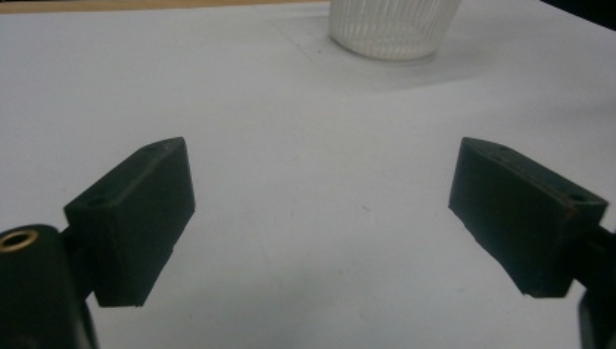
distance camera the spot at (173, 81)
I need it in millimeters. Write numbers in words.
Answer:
Two hundred fifty-three millimetres
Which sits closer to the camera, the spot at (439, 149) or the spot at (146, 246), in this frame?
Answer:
The spot at (146, 246)
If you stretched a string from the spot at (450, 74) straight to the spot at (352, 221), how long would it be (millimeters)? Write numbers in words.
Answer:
Two hundred thirty-one millimetres
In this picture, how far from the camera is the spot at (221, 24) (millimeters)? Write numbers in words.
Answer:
Three hundred forty-three millimetres
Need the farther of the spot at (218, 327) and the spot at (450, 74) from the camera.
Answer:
The spot at (450, 74)
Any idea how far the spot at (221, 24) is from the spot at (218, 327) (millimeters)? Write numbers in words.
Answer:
Three hundred fifteen millimetres
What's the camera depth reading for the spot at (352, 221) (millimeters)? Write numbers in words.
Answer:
One hundred seventy-seven millimetres
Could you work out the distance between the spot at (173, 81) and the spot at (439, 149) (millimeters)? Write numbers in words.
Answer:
Two hundred twelve millimetres
